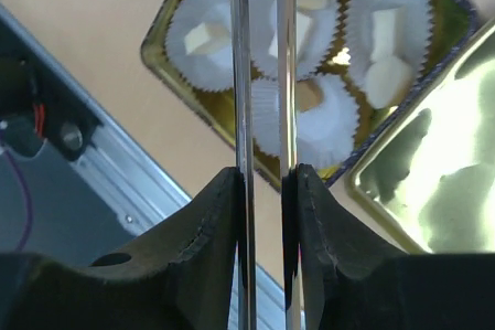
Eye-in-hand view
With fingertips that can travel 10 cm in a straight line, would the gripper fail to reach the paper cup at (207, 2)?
Yes.

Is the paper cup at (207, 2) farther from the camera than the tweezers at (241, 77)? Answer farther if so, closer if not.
farther

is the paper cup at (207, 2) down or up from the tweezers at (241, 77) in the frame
up

